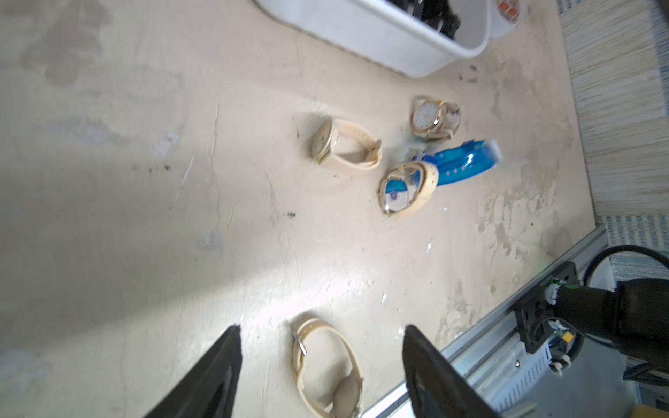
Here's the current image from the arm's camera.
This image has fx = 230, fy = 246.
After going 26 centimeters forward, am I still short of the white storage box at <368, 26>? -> No
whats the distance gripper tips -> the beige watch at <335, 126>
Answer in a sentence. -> The distance separating the beige watch at <335, 126> from the fingertips is 13.7 centimeters.
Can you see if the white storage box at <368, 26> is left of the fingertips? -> No
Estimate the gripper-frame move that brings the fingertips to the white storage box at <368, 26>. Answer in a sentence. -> The hand-frame displacement from the fingertips to the white storage box at <368, 26> is 3.5 centimeters right, 12.0 centimeters up and 15.7 centimeters forward.
